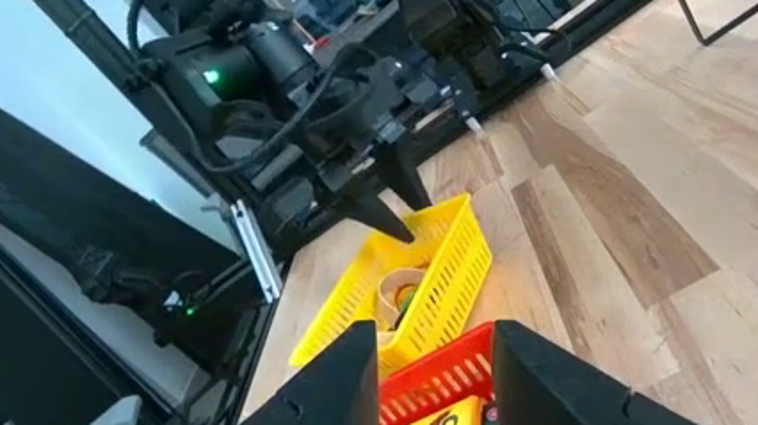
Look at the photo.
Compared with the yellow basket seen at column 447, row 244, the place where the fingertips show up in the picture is lower.
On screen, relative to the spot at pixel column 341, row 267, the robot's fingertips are lower.
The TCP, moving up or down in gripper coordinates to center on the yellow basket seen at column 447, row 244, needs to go 8.5cm down.
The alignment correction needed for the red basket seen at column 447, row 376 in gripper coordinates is 1.8cm right and 11.8cm down.
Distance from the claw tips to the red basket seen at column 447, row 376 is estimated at 20.6cm.
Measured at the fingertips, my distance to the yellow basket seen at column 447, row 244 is 29.6cm.
